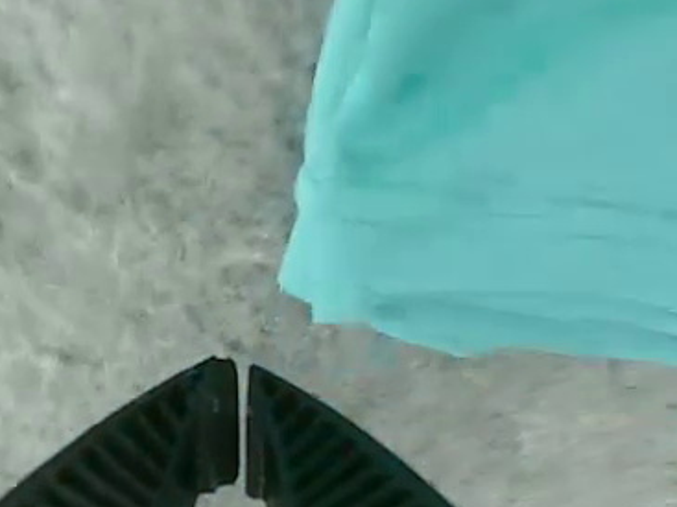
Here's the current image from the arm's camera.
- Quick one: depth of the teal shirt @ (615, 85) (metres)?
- About 0.138 m.
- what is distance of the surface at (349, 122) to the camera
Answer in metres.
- About 0.146 m.
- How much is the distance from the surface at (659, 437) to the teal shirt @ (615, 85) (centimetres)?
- About 12.0 cm.
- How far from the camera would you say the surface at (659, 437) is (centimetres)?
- About 22.3 cm.
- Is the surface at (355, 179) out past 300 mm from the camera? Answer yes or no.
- No.
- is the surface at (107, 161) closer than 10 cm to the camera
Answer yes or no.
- No.
